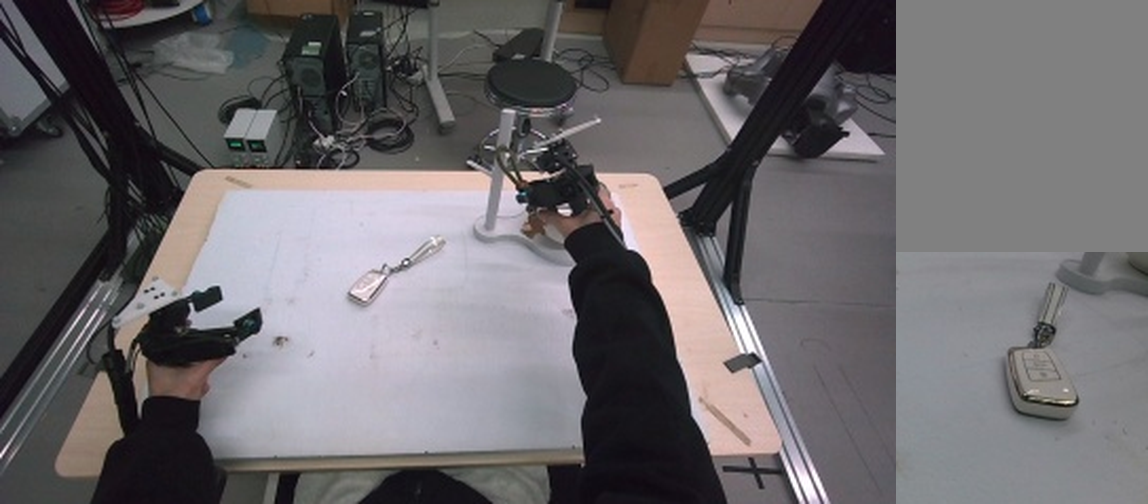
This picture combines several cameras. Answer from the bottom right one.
Q: For this image, is the fob at (1040,382) less than 40 centimeters away from the camera? (yes/no)
A: Yes
Q: For this image, is point (993,328) less than 20 centimeters away from the camera? (yes/no)
A: No
Q: For this image, is point (1057,425) less than 10 centimeters away from the camera? (yes/no)
A: No
Q: For this image, is point (968,318) less than 10 centimeters away from the camera? (yes/no)
A: No
Q: For this image, is point (978,398) less than 40 centimeters away from the camera? (yes/no)
A: Yes
Q: For this image, is point (1048,429) less than 60 centimeters away from the camera? (yes/no)
A: Yes
Q: In this photo, does point (935,293) lie less than 50 centimeters from the point the shot was taken from? (yes/no)
A: Yes
